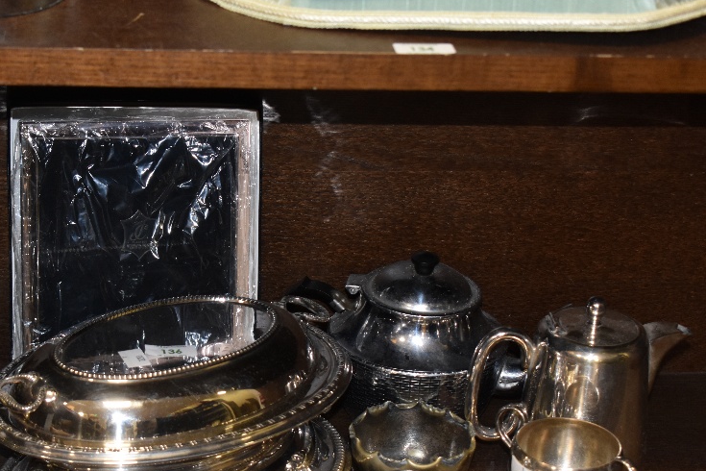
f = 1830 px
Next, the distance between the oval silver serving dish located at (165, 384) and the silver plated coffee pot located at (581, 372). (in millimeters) 335
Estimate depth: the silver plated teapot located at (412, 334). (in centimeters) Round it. 151
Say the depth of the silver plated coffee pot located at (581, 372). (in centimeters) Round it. 145
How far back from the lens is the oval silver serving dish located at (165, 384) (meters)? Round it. 1.38
